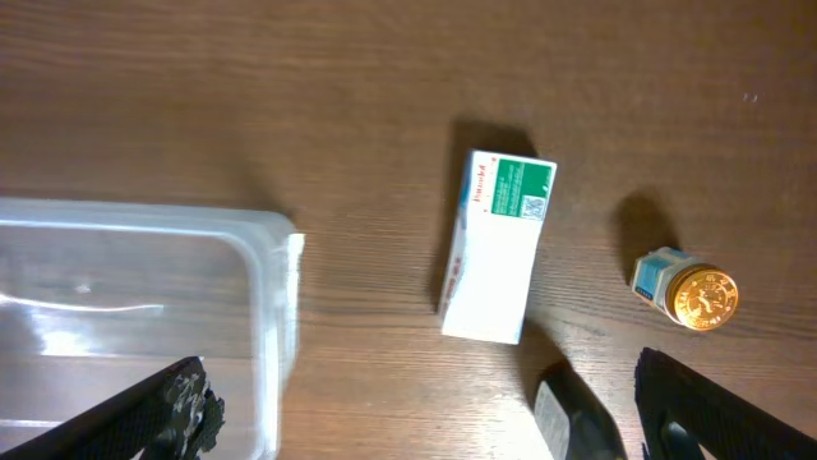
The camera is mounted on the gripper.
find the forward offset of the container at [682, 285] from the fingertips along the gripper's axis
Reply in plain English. The container at [682, 285] is 13.8 centimeters ahead.
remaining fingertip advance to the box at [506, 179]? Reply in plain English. Close to 16.9 centimeters.
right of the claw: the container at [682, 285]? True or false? true
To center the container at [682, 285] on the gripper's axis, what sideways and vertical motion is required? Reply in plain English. It's 16.4 centimeters right and 6.1 centimeters down.
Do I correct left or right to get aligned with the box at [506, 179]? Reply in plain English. From what I can see, right.
